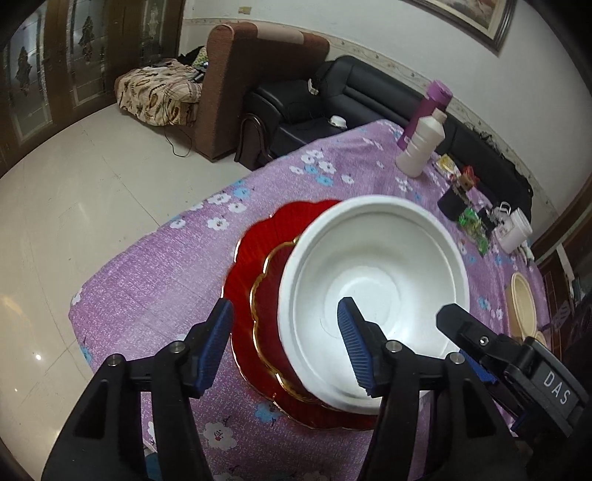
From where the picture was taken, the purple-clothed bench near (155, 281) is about seven inches away.
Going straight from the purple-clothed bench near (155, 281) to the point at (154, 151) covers sixty-five inches.
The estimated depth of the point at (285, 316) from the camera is five inches.
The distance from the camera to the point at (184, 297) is seven inches.
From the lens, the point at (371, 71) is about forty-six inches away.
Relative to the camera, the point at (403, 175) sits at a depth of sixteen inches.
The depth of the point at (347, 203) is six inches.
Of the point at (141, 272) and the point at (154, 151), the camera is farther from the point at (154, 151).
